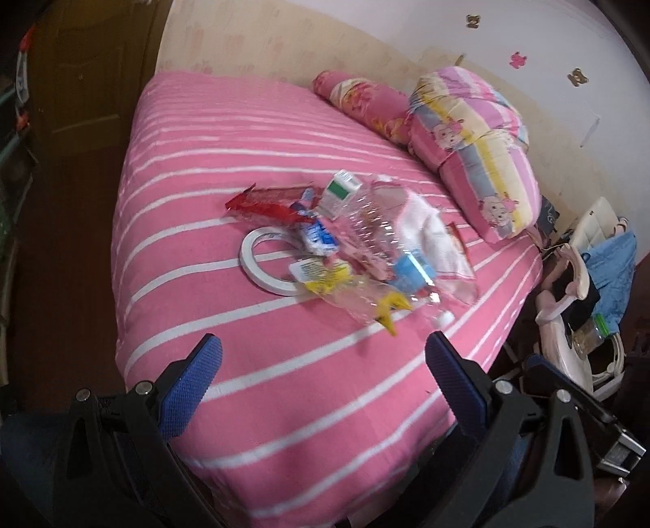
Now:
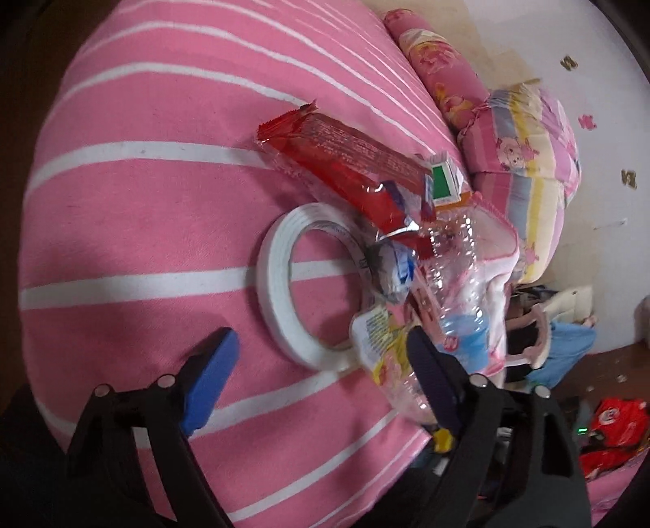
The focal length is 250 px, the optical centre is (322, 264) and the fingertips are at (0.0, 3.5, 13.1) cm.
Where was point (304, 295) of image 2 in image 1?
[268, 266]
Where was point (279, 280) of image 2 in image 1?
[250, 260]
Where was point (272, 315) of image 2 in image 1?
[250, 271]
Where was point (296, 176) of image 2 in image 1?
[251, 220]
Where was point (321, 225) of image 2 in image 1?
[270, 236]
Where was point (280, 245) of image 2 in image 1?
[246, 247]
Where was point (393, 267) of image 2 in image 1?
[305, 237]
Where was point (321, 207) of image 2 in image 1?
[268, 228]
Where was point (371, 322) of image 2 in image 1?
[306, 266]
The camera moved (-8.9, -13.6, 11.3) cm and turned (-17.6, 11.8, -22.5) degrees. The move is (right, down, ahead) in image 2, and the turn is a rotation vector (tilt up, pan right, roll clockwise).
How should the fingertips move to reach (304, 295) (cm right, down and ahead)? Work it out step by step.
In image 1: (268, 266)
Lens distortion: small
Corrected for the turn = (268, 266) rotated by (17.6, -11.8, 22.5) degrees = (227, 151)
Shift in y = 151 − 295 = -144 px
Pixels from centre = 151 − 264 = -113 px
Depth = (focal length × move down − pixels from centre × move ahead) / shift = (250 × (-13.6) − (-113) × 11.3) / (-144) = (-3400 − (-1276.9)) / (-144) = -2123.1 / (-144) = 14.7 cm
Right of the camera = (x − centre x) × depth / focal length = (304 − 322) × 14.7 / 250 = -1.1 cm
Down from the camera = (y − centre y) × depth / focal length = (295 − 264) × 14.7 / 250 = 1.8 cm
Offset = (right, down, depth) − fingertips = (-1.1, 1.8, 14.7) − (0.0, 3.5, 13.1) = (-1.1, -1.7, 1.6) cm
Between the fingers? no
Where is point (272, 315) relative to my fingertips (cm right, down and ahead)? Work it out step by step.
In image 1: (250, 271)
Lens distortion: small
Corrected for the turn = (250, 271) rotated by (17.6, -11.8, 22.5) degrees = (204, 147)
Shift in y = 147 − 315 = -168 px
Pixels from centre = 147 − 264 = -117 px
Depth = (focal length × move down − pixels from centre × move ahead) / shift = (250 × (-13.6) − (-117) × 11.3) / (-168) = (-3400 − (-1322.1)) / (-168) = -2077.9 / (-168) = 12.4 cm
Right of the camera = (x − centre x) × depth / focal length = (272 − 322) × 12.4 / 250 = -2.5 cm
Down from the camera = (y − centre y) × depth / focal length = (315 − 264) × 12.4 / 250 = 2.5 cm
Offset = (right, down, depth) − fingertips = (-2.5, 2.5, 12.4) − (0.0, 3.5, 13.1) = (-2.5, -1.0, -0.7) cm
Between the fingers? maybe
